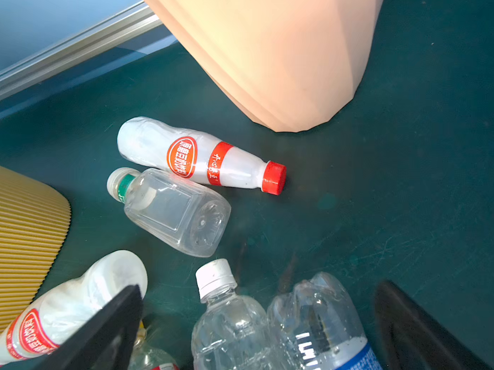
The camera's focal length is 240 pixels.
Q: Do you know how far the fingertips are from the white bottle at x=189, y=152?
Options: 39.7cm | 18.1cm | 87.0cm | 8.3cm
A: 18.1cm
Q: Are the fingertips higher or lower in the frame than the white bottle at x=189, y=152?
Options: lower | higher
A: lower
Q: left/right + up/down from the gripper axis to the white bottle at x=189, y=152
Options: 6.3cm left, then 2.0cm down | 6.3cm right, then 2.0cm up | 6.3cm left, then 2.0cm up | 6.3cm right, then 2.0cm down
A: 6.3cm left, then 2.0cm down
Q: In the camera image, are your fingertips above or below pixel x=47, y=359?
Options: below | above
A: above
